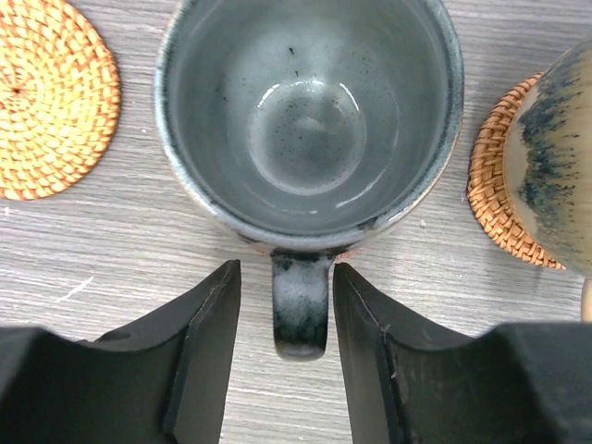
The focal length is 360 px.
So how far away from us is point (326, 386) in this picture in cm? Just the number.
19.7
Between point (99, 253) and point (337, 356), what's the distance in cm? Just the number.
13.9
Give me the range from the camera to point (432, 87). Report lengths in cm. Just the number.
10.0
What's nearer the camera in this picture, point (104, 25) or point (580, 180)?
point (580, 180)
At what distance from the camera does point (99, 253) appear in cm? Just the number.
19.4
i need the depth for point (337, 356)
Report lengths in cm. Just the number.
19.5
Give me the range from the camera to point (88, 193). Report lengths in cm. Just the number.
19.1
